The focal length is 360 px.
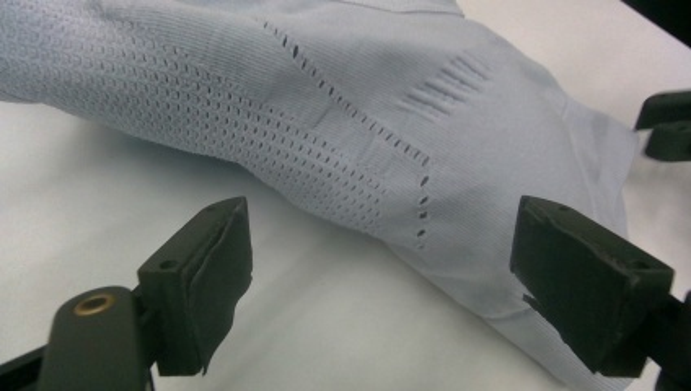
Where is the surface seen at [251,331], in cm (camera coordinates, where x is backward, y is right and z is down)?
(-13.9, -3.7, 5.3)

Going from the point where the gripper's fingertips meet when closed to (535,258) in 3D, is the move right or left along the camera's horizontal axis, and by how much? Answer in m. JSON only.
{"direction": "right", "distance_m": 0.036}

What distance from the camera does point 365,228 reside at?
0.137 m

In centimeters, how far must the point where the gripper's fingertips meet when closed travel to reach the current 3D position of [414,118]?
4.0

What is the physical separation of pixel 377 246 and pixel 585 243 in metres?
0.105

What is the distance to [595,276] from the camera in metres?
0.068

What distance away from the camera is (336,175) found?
124 mm

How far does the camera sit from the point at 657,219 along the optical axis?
0.231 metres

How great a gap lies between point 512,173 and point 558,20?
0.946ft

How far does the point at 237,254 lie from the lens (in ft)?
0.280

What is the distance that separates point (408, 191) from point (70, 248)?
0.132 meters

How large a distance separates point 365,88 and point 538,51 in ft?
0.812

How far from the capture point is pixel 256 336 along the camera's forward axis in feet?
0.454

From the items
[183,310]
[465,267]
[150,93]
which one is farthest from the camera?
[465,267]

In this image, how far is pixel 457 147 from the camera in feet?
0.420

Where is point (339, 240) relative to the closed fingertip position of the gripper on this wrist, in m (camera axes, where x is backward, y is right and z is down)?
(-0.053, -0.012, 0.013)

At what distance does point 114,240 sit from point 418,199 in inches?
4.77

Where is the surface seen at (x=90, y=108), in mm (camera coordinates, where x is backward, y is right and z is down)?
(-118, -86, -30)

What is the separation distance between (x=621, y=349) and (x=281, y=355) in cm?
11.0

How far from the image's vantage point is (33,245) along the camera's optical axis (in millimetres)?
134

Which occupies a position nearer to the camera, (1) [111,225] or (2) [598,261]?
(2) [598,261]

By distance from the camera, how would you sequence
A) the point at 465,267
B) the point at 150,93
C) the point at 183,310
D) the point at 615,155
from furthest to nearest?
1. the point at 615,155
2. the point at 465,267
3. the point at 150,93
4. the point at 183,310

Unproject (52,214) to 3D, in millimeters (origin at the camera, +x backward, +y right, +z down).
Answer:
(-141, -118, 7)

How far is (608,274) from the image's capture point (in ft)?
0.215

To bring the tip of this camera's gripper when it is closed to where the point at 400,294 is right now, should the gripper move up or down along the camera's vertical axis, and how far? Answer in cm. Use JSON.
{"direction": "down", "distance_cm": 3.7}

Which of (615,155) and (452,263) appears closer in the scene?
(452,263)
